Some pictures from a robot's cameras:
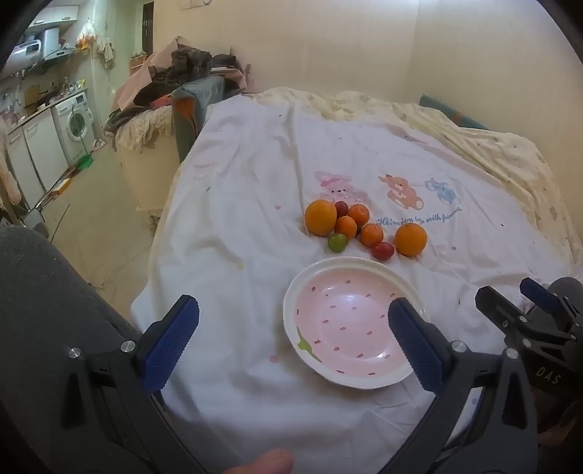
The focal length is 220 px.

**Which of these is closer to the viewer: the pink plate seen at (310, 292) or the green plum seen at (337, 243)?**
pink plate

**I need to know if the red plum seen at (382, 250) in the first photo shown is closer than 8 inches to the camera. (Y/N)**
N.

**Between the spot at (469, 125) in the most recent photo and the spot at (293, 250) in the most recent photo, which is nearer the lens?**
spot at (293, 250) in the most recent photo

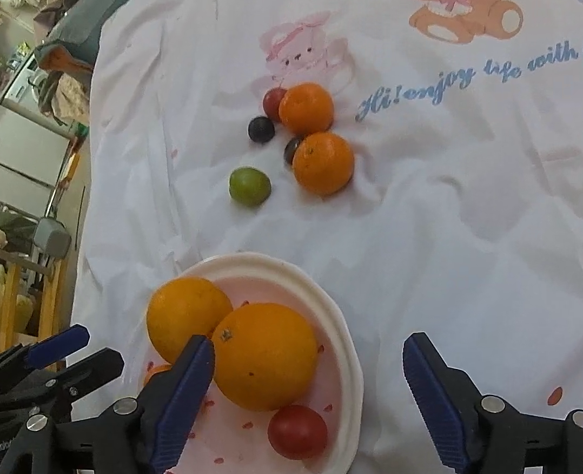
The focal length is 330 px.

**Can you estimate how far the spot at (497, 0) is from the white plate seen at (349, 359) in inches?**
12.4

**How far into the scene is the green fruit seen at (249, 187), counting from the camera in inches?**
9.9

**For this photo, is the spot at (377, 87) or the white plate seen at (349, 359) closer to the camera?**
white plate seen at (349, 359)

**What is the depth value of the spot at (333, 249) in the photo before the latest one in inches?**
14.3

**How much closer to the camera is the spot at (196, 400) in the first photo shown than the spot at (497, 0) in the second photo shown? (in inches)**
1.3

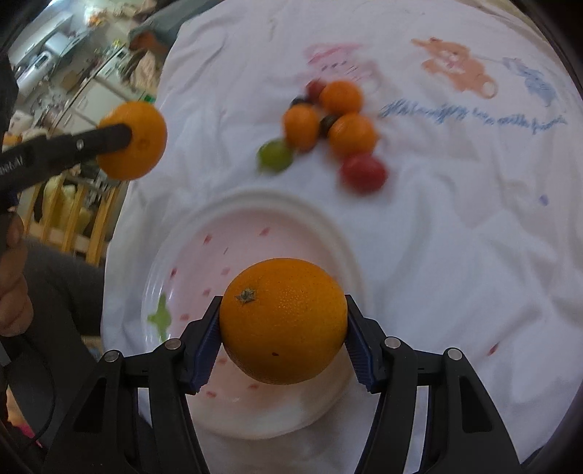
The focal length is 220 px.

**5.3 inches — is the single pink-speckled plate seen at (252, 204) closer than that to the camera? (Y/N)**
N.

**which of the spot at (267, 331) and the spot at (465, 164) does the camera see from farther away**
spot at (465, 164)

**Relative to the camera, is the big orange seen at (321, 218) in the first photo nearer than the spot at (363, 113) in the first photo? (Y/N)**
Y.

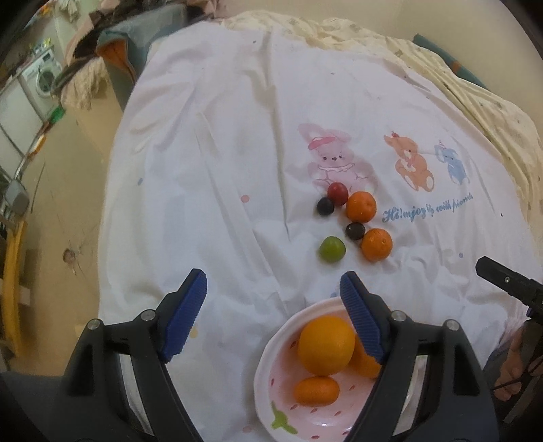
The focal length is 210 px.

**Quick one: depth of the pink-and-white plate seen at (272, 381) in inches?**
6.4

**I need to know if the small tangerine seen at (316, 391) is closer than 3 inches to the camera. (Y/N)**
N.

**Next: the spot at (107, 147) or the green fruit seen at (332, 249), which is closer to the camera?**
green fruit seen at (332, 249)

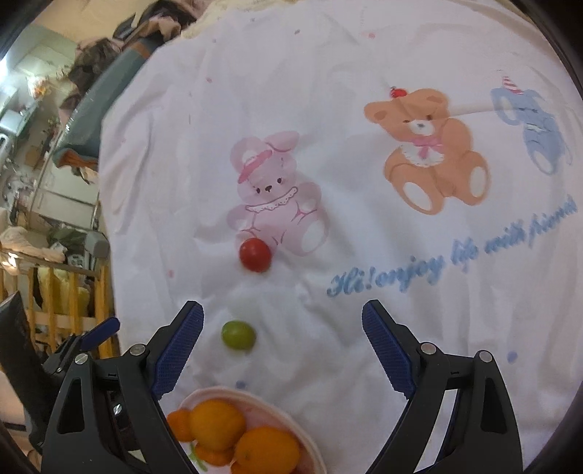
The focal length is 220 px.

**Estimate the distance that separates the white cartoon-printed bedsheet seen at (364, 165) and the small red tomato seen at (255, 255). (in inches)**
5.1

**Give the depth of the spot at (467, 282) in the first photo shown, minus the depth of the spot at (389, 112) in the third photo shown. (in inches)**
5.9

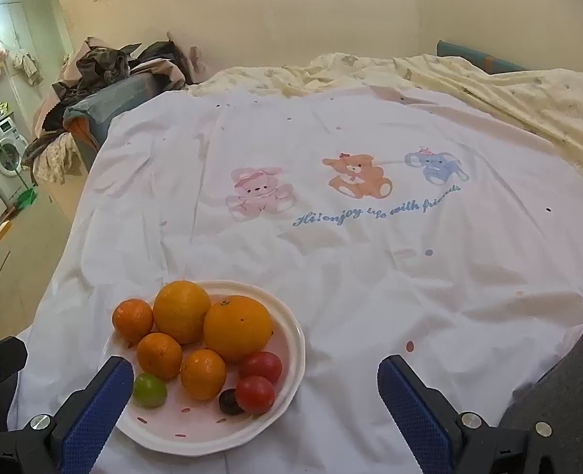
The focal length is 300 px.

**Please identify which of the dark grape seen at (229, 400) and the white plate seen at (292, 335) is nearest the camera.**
dark grape

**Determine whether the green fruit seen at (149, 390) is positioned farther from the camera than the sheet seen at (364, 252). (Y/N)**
N.

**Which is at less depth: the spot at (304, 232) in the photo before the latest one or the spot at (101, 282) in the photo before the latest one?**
spot at (304, 232) in the photo before the latest one

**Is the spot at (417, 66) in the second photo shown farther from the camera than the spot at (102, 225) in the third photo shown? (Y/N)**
N.

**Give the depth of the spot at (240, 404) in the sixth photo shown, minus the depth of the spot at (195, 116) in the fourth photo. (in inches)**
-4.1

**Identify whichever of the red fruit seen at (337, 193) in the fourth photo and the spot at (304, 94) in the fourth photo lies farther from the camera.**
spot at (304, 94) in the fourth photo

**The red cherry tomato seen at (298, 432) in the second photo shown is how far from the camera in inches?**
5.9

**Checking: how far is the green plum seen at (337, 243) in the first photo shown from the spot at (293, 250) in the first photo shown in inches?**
2.9

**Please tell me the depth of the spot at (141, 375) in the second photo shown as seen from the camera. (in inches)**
9.3

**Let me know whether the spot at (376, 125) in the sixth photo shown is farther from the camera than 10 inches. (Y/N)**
Y.

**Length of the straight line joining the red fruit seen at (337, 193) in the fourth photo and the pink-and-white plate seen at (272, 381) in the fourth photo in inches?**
9.5

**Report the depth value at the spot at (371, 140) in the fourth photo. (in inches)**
13.3

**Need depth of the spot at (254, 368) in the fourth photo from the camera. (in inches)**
6.7

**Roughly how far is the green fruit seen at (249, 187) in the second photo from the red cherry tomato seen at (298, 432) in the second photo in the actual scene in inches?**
6.9

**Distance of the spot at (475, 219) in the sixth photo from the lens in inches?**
14.3

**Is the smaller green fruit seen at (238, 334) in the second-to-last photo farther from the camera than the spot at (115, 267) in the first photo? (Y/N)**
N.

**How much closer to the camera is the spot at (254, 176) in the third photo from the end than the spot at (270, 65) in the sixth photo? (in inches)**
50.5

